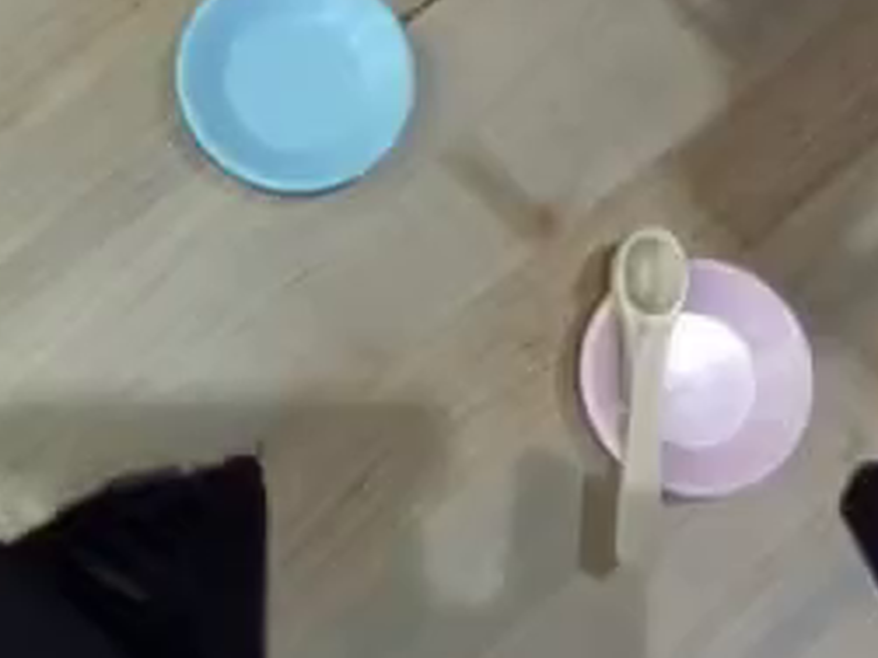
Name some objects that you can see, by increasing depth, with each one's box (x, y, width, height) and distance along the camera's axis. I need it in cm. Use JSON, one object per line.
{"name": "wooden spoon", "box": [609, 228, 80, 336], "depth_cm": 42.4}
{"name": "pink plate", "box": [577, 259, 238, 238], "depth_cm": 42.9}

